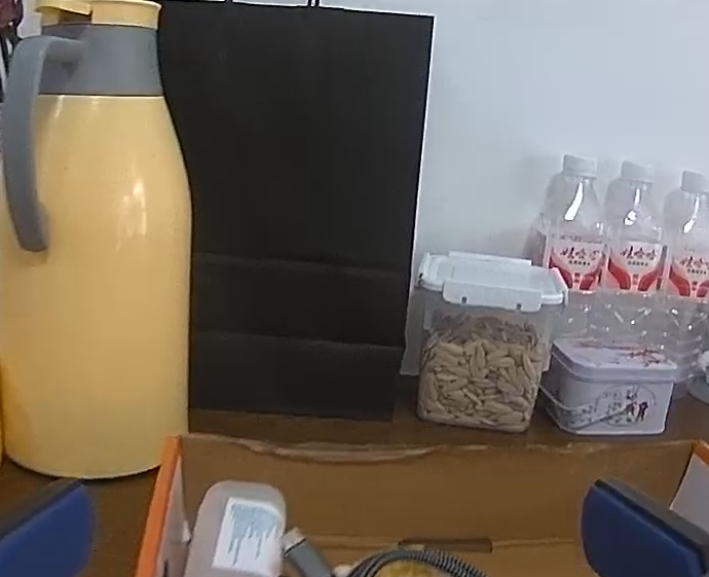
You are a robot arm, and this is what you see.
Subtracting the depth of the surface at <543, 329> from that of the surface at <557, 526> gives -15.0 cm.
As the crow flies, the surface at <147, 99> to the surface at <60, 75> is 5.9 cm.
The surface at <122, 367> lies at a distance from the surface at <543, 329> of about 32.9 cm.
